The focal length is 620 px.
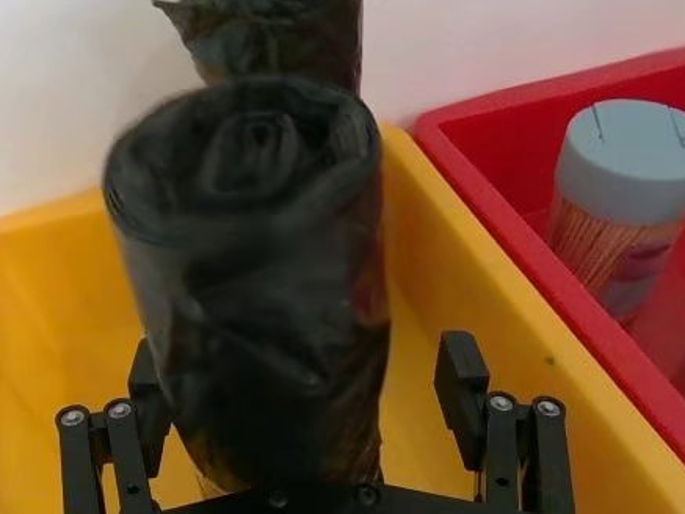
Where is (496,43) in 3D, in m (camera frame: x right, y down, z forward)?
(0.064, -0.090, 0.272)

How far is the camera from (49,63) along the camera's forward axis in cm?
21.2

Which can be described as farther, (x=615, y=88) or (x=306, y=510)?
(x=615, y=88)

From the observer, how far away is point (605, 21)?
288mm

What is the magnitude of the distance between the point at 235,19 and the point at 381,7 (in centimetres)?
10.1

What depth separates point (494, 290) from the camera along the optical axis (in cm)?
20.2

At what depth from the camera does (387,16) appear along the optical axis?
0.24m

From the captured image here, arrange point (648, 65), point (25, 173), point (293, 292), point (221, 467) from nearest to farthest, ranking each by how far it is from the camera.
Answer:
1. point (293, 292)
2. point (221, 467)
3. point (25, 173)
4. point (648, 65)

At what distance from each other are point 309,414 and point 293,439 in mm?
18

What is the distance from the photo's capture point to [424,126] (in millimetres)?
271

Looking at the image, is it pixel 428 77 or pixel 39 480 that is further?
pixel 428 77

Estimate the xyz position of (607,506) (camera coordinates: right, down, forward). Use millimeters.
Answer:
(71, 68, 168)

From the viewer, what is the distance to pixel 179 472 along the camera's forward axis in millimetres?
233

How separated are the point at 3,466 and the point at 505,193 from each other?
0.786ft

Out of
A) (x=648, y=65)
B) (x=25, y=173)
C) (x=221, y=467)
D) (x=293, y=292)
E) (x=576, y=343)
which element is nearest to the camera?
(x=293, y=292)

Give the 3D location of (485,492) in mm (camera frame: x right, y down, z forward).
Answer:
(30, 49, 129)

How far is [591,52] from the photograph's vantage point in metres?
0.29

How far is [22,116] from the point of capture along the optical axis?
0.22 metres

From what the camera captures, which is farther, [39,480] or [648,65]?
[648,65]

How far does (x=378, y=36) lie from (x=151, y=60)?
88 millimetres

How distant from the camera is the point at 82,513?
0.12 m

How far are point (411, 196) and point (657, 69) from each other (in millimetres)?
138

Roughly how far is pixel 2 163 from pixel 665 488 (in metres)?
0.24
